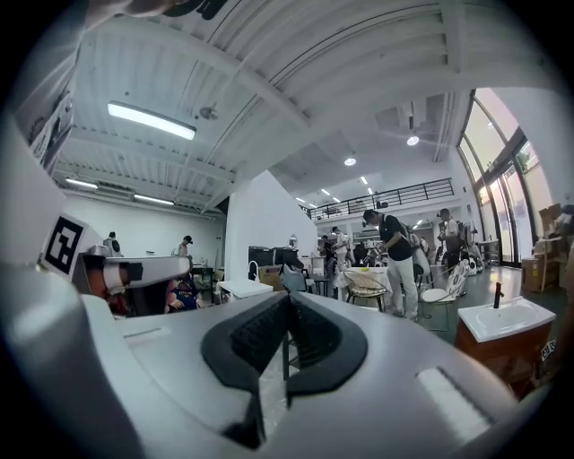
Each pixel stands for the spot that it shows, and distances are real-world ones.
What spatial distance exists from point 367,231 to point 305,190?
4.342 meters

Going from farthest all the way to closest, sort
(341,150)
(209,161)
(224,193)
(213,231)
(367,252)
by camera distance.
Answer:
(341,150)
(213,231)
(367,252)
(224,193)
(209,161)

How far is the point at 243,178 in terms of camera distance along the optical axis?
2444 millimetres

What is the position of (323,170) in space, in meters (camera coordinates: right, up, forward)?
(1.918, 3.237, 7.417)

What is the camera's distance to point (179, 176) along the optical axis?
8.456 feet

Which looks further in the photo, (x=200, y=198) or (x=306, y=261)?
(x=306, y=261)

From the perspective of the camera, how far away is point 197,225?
179.10 inches

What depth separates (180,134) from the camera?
119.8cm

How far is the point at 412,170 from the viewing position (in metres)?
4.891

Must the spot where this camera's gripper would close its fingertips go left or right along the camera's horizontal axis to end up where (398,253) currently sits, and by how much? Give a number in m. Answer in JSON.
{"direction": "right", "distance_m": 1.318}

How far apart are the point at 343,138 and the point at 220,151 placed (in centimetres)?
536.0

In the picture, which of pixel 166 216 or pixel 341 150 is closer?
pixel 166 216

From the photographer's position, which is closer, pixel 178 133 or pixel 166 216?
pixel 178 133

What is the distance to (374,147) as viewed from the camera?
522.9 cm

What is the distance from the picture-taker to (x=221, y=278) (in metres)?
2.831

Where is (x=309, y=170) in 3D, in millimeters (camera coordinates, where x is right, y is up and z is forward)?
(1175, 3338, 7719)

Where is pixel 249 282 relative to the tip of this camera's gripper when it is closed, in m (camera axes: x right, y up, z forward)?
(-0.581, -0.767, 1.744)

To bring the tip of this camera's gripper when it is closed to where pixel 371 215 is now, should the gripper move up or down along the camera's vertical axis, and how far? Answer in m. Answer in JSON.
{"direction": "up", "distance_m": 0.204}

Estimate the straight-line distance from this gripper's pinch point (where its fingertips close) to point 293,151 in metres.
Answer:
2.007

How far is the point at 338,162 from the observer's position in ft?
22.323

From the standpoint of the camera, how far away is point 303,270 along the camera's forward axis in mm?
2518

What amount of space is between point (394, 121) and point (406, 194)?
3.151 meters

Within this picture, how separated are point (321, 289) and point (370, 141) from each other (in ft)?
20.644

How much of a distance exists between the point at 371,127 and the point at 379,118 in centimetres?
53.1

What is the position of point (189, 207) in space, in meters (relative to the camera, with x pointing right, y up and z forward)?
(-3.758, 0.715, 4.381)

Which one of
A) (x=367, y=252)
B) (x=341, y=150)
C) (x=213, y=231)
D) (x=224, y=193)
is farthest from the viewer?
(x=341, y=150)

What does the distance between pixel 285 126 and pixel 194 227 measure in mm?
4751
